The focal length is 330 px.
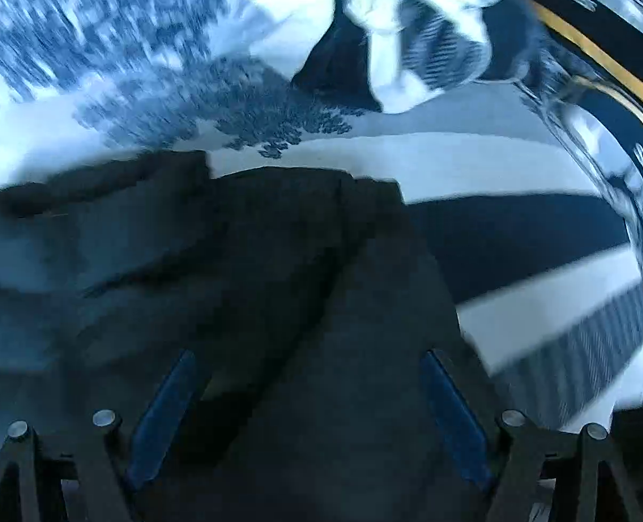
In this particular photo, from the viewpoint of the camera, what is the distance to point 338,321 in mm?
163

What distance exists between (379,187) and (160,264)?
144mm

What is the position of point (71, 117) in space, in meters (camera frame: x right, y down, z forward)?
(-0.255, -0.150, 0.239)

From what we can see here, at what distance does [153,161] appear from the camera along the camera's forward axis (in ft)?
0.614

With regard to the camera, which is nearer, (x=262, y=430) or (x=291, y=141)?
(x=262, y=430)

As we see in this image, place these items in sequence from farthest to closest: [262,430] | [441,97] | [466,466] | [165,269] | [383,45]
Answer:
[441,97] > [383,45] > [165,269] > [262,430] > [466,466]

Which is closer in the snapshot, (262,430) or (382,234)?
(262,430)

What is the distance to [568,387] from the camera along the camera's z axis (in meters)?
0.235

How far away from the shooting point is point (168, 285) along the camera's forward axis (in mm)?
160

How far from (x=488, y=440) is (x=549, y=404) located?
248 mm

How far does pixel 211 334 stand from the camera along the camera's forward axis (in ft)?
0.513

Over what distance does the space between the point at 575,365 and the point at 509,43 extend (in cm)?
40.5

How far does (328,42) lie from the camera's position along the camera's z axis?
26.9 cm

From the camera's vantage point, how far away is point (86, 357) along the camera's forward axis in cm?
13.8

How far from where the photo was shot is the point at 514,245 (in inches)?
11.02

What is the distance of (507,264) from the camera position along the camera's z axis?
26.9 centimetres

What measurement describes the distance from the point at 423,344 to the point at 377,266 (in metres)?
0.049

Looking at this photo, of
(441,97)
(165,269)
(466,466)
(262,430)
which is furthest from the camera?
(441,97)

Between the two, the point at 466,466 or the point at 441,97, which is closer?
the point at 466,466

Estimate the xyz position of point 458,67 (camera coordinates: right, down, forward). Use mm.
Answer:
(158, -219, 300)

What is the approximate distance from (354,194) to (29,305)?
216 mm

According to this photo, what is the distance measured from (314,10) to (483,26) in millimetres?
217

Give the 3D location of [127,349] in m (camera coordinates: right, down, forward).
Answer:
(-0.100, 0.046, 0.144)
